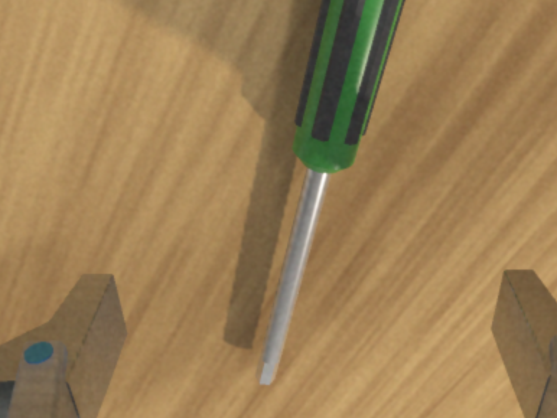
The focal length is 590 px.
- Of the two, the screwdriver at (342, 78) and the spot at pixel (259, 340), which one is farther back? Return JSON.
- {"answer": "spot at pixel (259, 340)"}
- Tell me the distance between the camera and the spot at pixel (182, 237). [centimeters] Return JSON.
- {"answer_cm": 17.1}
- I'm trying to figure out if the spot at pixel (130, 229) or the spot at pixel (456, 67) is closer to the camera. Which? Return JSON.
- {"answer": "spot at pixel (456, 67)"}
- Give me the range from the camera to the spot at pixel (400, 55). [centimeters] Return JSON.
- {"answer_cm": 14.0}
- Tell me the distance between the camera and the spot at pixel (133, 85). [centimeters] Return JSON.
- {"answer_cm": 14.7}
- Say the depth of the spot at pixel (217, 20). [centimeters] Return JSON.
- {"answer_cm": 13.8}
- Estimate the true distance between the spot at pixel (133, 85) and the screwdriver at (342, 78). [centimeters] Return JSON.
- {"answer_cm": 5.3}
- need distance the spot at pixel (182, 237) to the spot at pixel (217, 20)
[centimeters] Return JSON.
- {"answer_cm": 6.2}
